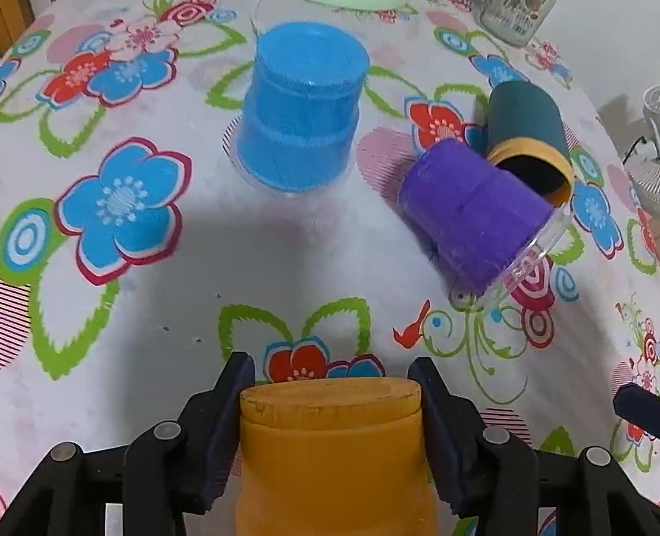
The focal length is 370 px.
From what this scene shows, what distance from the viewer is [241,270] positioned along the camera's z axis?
184 mm

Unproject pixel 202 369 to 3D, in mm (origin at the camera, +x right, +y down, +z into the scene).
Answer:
(-60, 48, 161)

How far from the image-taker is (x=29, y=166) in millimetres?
178

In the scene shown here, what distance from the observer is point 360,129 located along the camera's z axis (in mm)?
240

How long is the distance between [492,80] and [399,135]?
0.167 metres

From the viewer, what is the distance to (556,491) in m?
0.061

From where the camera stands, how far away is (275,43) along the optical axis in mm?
143

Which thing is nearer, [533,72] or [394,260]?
[394,260]

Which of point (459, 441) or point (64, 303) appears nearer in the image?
point (459, 441)

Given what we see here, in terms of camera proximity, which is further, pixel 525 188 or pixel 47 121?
pixel 47 121

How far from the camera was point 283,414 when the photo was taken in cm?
8.0

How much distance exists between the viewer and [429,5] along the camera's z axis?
366 millimetres

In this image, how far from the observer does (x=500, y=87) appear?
0.817 ft

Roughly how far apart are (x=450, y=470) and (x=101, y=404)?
0.510 feet

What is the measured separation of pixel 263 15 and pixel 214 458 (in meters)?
0.355

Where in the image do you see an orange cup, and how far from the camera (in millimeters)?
(333, 493), 76 millimeters

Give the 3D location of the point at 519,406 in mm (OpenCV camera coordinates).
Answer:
(112, 82, 184)

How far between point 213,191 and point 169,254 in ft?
0.148

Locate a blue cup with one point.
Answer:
(302, 106)
